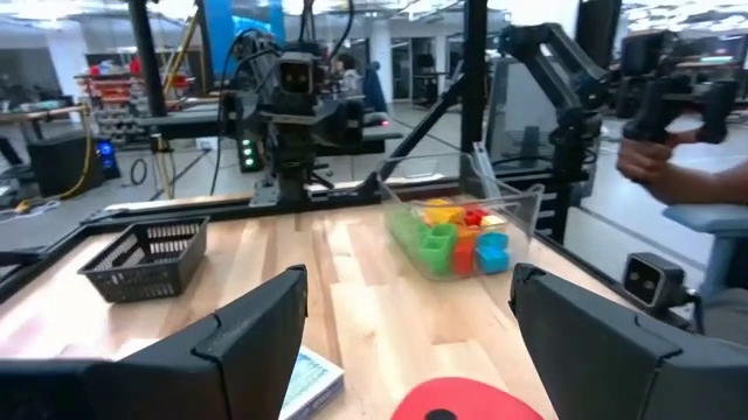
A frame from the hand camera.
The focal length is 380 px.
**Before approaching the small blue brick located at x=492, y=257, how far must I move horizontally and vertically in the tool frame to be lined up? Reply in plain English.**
It's 13 cm right and 16 cm down.

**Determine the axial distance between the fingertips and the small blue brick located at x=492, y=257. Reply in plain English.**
Still 34 cm.

